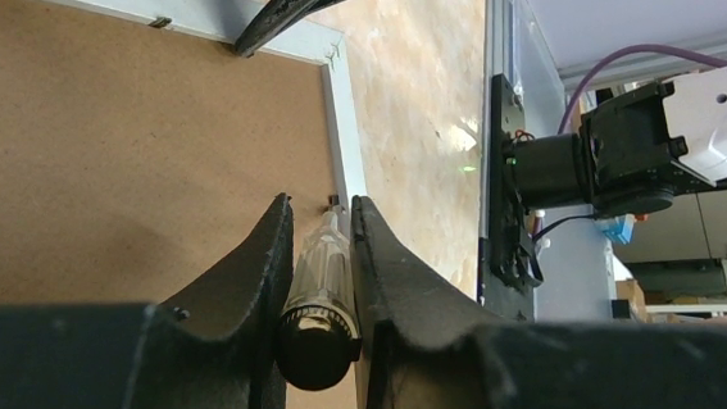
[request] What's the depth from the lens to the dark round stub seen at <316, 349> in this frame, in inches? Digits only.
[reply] 3.4
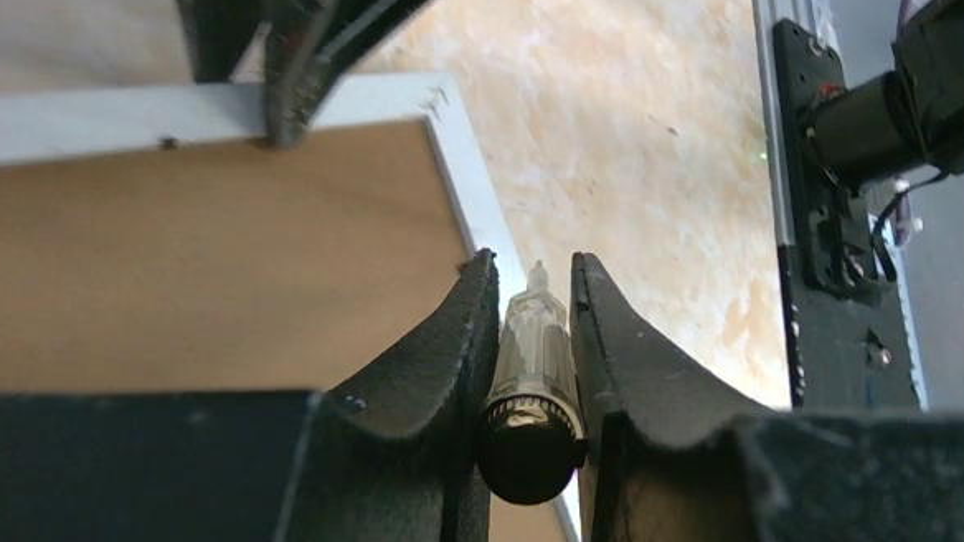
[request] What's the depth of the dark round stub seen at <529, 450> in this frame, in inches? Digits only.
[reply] 3.5
